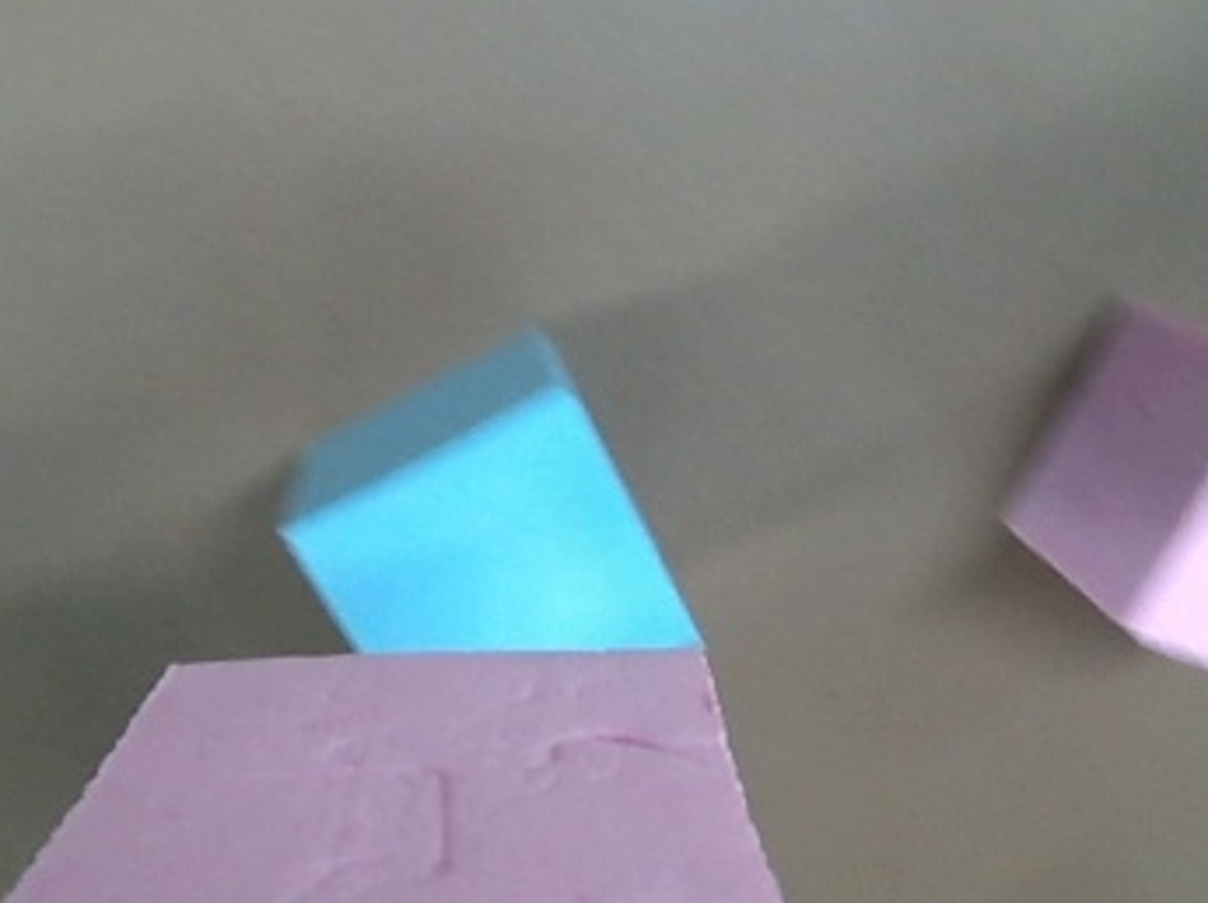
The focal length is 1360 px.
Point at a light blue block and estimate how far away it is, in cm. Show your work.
Pixel: (463, 519)
Edge pixels: (341, 627), (621, 483)
Apparent span = √((621 - 341)² + (627 - 483)²) = 315 px
Physical span ≈ 5.9 cm
Distance = focal length × physical span / apparent span = 1360 × 5.9 / 315 = 25.5 cm
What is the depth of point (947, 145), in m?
0.296
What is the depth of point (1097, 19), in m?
0.289
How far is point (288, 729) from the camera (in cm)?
13.5
